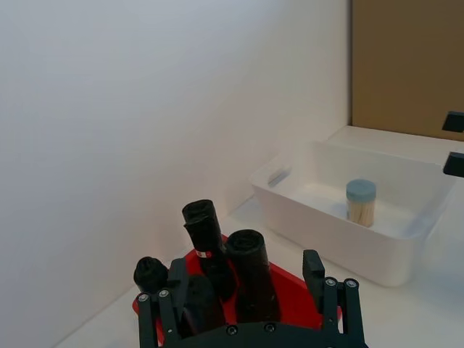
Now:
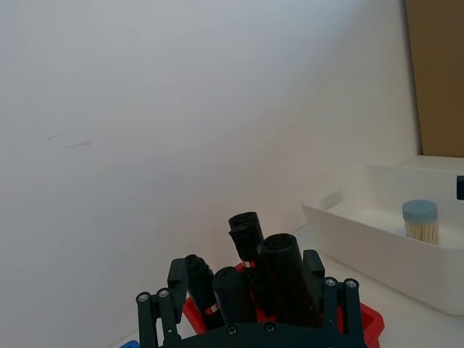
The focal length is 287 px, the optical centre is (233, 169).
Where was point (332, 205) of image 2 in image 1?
[278, 181]
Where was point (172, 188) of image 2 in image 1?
[111, 172]
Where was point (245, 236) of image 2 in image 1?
[201, 228]
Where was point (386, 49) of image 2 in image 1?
[331, 19]
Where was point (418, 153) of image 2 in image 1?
[348, 123]
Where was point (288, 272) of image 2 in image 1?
[254, 270]
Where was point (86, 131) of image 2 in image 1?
out of view
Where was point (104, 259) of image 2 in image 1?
[29, 263]
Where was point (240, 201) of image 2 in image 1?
[187, 181]
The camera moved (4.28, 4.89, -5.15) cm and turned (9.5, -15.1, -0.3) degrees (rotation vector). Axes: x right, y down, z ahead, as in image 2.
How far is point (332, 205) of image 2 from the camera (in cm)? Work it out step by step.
Same point in image 1: (278, 181)
Lens distortion: small
Without the rotation = (278, 181) rotated by (-9.5, 15.1, 0.3) degrees = (363, 233)
Disparity in x = 363 - 332 = 31 px
Pixels from centre = 363 - 233 = 130 px
Depth = (focal length · move right - pixels from centre · move ahead) / disparity = (287 · 4.28 - 130 · (-5.15)) / 31 = (1228.36 - (-669.5)) / 31 = 1897.86 / 31 = 61.2 cm
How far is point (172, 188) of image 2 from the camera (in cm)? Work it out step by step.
Same point in image 1: (111, 172)
Lens distortion: small
Without the rotation = (111, 172) rotated by (-9.5, 15.1, 0.3) degrees = (192, 218)
Disparity in y = 218 - 188 = 30 px
Pixels from centre = 218 - 169 = 49 px
Depth = (focal length · move down - pixels from centre · move ahead) / disparity = (287 · 4.89 - 49 · (-5.15)) / 30 = (1403.43 - (-252.35)) / 30 = 1655.78 / 30 = 55.2 cm
